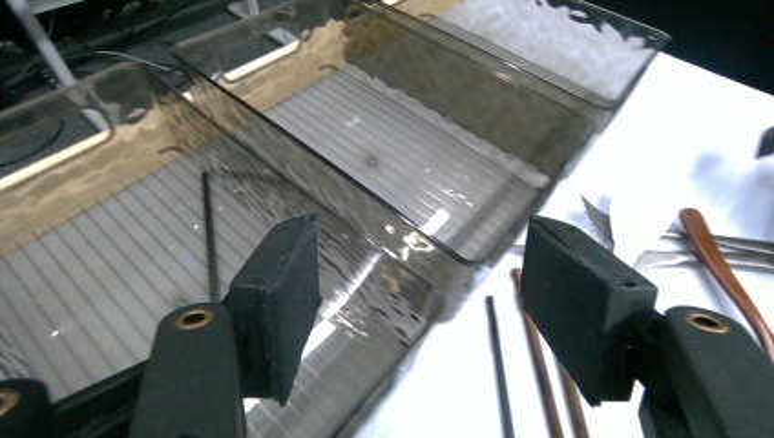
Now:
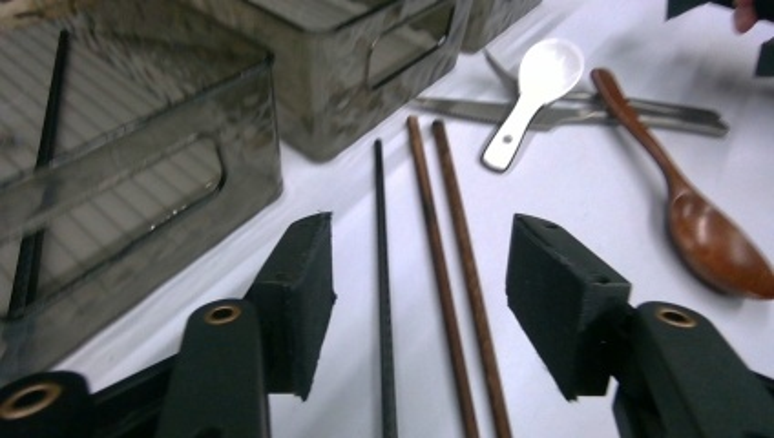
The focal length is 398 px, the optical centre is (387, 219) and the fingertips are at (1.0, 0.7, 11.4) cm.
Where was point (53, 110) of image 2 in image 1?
[213, 267]
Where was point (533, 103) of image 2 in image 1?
[631, 254]
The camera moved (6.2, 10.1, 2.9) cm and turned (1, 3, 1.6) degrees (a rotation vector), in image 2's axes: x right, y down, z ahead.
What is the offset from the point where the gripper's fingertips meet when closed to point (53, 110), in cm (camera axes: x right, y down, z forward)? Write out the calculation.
In image 1: (213, 267)
Lens distortion: small
Corrected for the turn = (213, 267) rotated by (-1, -3, -1.6) degrees = (189, 281)
Parallax in y = 281 − 110 = 171 px
Pixels from centre = 281 − 219 = 62 px
Depth = (focal length × move down − pixels from centre × move ahead) / parallax = (398 × 10.1 − 62 × 2.9) / 171 = (4019.8 − 179.8) / 171 = 3840 / 171 = 22.5 cm
Right of the camera ≈ -19.1 cm
Down from the camera ≈ -6.2 cm
From the fingertips = (right, down, depth) − fingertips = (-19.1, -6.2, 22.5) − (1.0, 0.7, 11.4) = (-20.1, -6.9, 11.1) cm
Would the fingertips close on that exact spot? no
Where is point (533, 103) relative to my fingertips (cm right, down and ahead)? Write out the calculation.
In image 1: (631, 254)
Lens distortion: small
Corrected for the turn = (631, 254) rotated by (-1, -3, -1.6) degrees = (604, 254)
Parallax in y = 254 − 103 = 151 px
Pixels from centre = 254 − 219 = 35 px
Depth = (focal length × move down − pixels from centre × move ahead) / parallax = (398 × 10.1 − 35 × 2.9) / 151 = (4019.8 − 101.5) / 151 = 3918.3 / 151 = 25.9 cm
Right of the camera ≈ 9.7 cm
Down from the camera ≈ -7.6 cm
From the fingertips = (right, down, depth) − fingertips = (9.7, -7.6, 25.9) − (1.0, 0.7, 11.4) = (8.7, -8.3, 14.5) cm
Would the fingertips close on that exact spot? no
